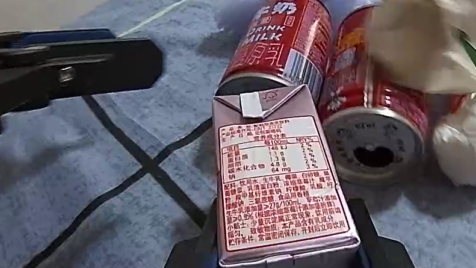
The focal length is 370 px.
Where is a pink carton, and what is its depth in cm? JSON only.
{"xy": [289, 241], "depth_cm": 9.1}
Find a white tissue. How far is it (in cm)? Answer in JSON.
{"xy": [473, 141], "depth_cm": 13.7}
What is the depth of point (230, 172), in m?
0.11
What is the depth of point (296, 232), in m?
0.09
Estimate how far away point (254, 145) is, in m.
0.12
